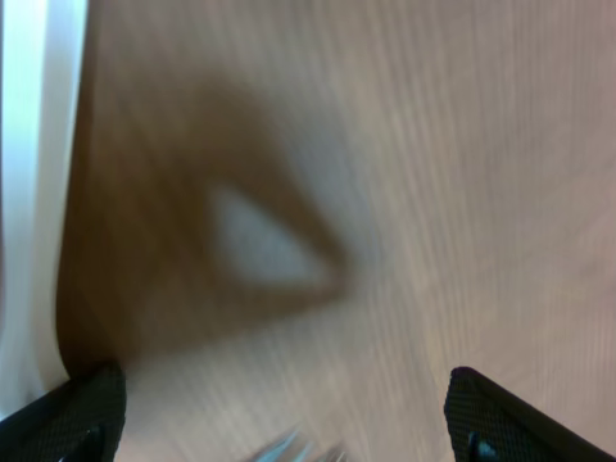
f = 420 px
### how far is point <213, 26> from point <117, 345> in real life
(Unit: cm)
7.2 cm.

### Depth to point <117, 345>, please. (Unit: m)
0.093 m.

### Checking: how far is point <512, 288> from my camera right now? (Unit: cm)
16.5 cm.

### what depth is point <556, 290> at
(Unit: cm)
18.2 cm.

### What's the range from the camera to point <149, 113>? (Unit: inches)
3.1 in.

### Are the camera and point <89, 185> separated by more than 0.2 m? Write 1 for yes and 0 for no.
0

